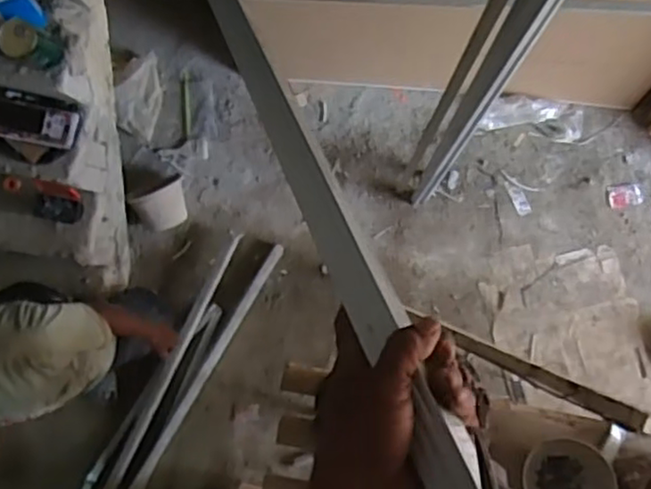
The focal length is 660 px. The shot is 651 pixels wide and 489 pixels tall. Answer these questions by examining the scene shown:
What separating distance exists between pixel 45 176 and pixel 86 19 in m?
0.50

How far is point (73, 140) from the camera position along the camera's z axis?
2.01 m

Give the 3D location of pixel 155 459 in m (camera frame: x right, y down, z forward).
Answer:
(-0.660, 0.834, 2.629)

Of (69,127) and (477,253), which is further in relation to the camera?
(477,253)

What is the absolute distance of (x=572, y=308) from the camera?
8.857ft

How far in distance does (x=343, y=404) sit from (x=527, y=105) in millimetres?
2485

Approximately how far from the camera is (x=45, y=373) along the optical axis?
144.2 cm

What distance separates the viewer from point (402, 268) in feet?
8.85

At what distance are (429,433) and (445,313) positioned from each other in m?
2.33

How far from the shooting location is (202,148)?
276.8cm

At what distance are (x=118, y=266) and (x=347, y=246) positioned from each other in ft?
7.41

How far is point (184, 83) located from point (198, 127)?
0.647 feet

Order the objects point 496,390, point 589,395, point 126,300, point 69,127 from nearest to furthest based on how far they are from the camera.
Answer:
point 589,395, point 69,127, point 126,300, point 496,390

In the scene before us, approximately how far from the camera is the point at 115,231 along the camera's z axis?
2.45 m

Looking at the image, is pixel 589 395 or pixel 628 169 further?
pixel 628 169

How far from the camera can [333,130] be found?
2.73 meters

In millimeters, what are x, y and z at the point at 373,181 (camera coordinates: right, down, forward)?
(196, -261, 2706)

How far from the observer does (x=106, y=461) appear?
268.7cm

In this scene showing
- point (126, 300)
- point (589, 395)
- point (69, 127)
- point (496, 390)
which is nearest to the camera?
point (589, 395)

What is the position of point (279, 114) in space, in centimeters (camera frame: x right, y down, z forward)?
(-3.8, -10.9, 55.1)

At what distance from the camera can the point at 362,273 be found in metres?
0.46

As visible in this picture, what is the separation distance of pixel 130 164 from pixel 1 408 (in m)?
1.52
